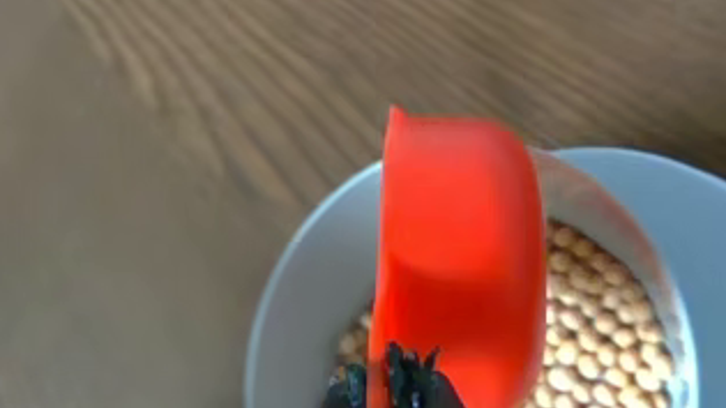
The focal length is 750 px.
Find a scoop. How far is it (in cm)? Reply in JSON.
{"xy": [459, 266], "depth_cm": 11.8}
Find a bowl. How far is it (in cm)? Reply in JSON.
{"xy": [321, 282], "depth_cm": 22.0}
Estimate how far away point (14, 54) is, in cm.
50.6
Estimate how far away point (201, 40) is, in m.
0.40
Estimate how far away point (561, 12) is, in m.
0.29
